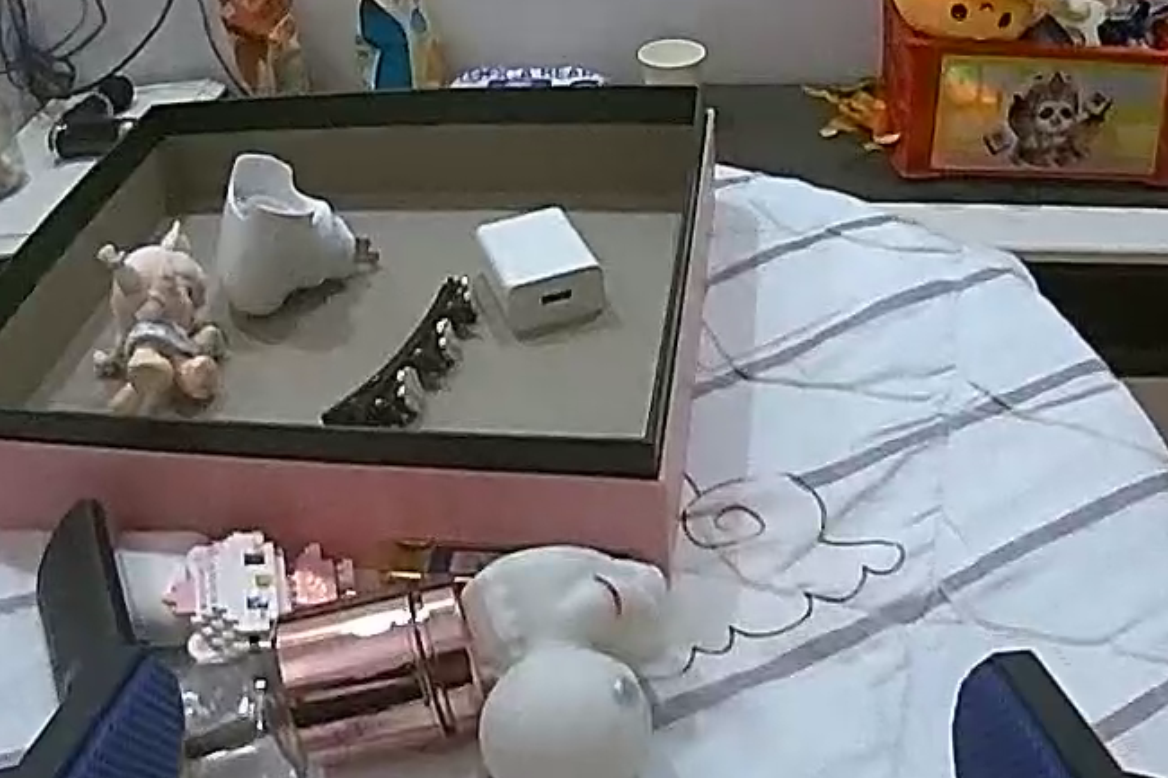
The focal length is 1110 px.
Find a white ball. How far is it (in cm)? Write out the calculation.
Pixel: (566, 724)
Edges: (486, 708), (645, 754)
Size in the image = sqrt((645 - 486)^2 + (754 - 708)^2) = 166 px
True size ≈ 4.2 cm
Depth = focal length * true size / size in the image = 1110 * 4.2 / 166 = 28.1 cm
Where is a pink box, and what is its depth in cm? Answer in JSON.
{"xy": [527, 466], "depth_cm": 32.0}
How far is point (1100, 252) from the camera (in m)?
1.000
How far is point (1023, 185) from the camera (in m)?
1.100
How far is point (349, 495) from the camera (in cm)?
33.8
